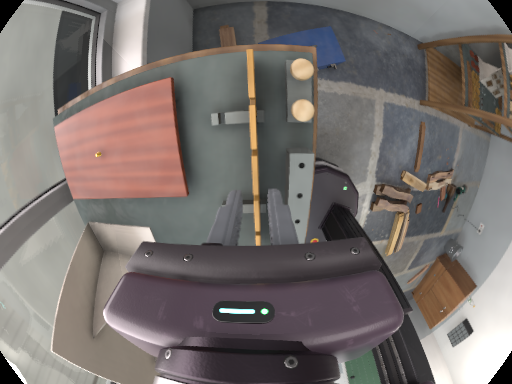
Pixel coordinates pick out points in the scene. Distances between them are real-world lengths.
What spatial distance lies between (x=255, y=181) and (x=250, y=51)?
0.13 metres

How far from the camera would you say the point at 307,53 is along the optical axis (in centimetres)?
16.4

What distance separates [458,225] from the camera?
54.19 inches

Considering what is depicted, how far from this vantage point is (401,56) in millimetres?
706

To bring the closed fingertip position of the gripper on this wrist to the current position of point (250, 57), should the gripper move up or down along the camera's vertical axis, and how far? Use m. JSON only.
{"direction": "up", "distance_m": 0.129}

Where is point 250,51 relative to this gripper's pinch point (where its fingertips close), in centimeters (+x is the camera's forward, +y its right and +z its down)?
(-3.3, -0.4, -13.4)

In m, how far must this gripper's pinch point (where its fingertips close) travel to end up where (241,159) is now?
0.08

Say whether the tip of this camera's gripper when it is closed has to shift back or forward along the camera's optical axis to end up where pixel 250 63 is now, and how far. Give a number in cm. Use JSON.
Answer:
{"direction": "back", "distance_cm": 2.8}

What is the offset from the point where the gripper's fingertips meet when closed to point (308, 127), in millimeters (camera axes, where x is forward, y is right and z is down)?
(42, 65, -85)

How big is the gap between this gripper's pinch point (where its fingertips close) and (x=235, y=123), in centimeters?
9.1

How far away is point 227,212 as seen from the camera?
0.12 m

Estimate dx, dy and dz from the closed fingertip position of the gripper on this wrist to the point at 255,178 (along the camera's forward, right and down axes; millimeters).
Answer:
(23, 0, -20)

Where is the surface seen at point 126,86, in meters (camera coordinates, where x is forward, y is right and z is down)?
(0.176, -0.179, -0.146)

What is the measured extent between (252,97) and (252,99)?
0.02 meters

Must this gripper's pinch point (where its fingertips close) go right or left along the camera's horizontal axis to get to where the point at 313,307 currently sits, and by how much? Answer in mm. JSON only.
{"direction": "right", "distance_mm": 19}

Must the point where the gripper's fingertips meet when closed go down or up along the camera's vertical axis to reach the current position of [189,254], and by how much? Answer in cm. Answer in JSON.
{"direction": "down", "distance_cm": 2.0}

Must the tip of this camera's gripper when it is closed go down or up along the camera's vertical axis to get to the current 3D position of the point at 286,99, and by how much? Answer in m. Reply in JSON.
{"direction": "up", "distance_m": 0.112}

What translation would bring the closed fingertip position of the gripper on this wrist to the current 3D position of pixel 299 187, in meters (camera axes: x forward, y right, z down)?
(0.045, 0.052, -0.012)

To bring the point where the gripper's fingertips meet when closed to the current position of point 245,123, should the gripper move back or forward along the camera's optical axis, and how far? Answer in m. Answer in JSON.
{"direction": "forward", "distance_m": 0.042}
